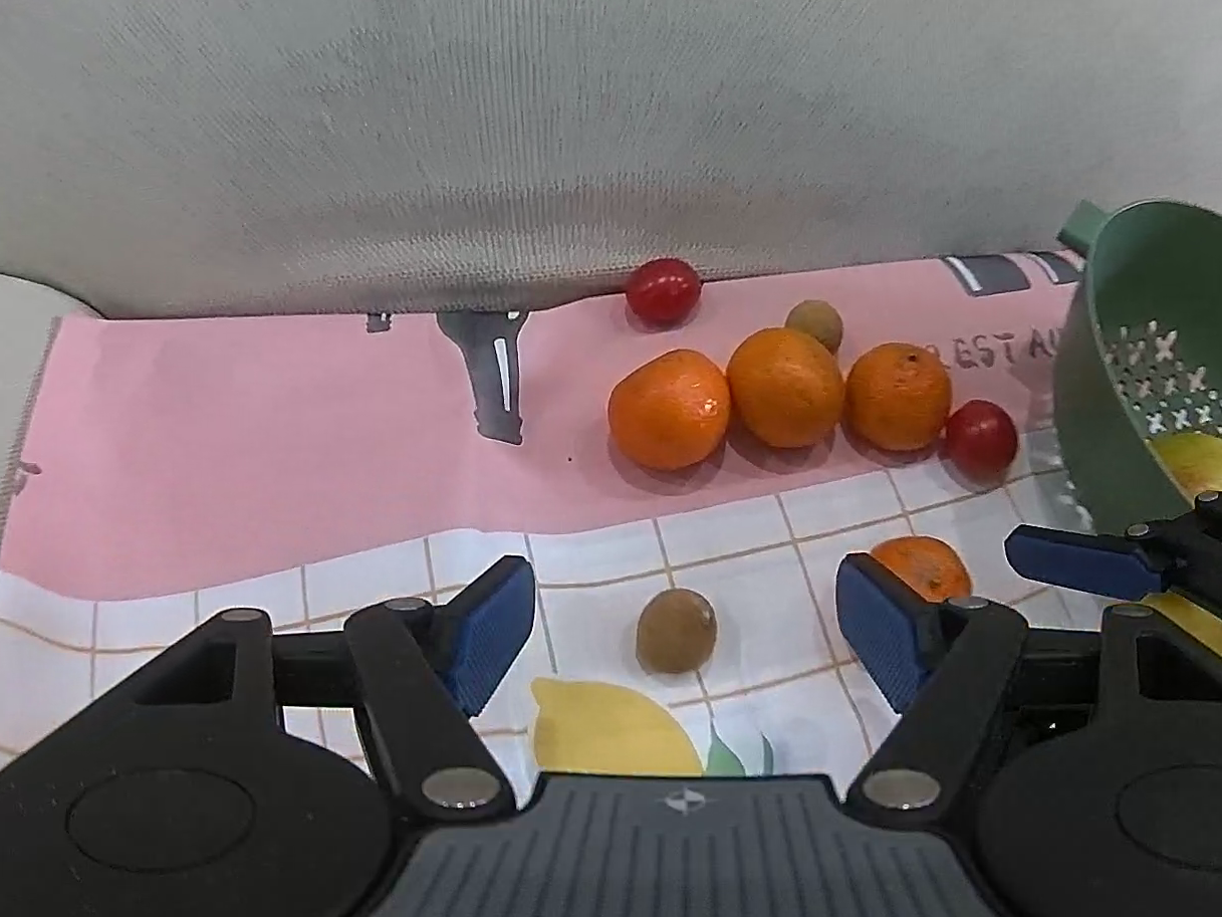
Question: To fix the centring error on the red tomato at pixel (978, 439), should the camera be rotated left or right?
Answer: right

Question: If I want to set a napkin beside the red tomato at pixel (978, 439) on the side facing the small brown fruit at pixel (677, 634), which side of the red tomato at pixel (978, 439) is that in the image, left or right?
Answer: left

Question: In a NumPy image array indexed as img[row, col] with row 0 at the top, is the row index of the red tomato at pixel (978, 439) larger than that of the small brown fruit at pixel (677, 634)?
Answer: no

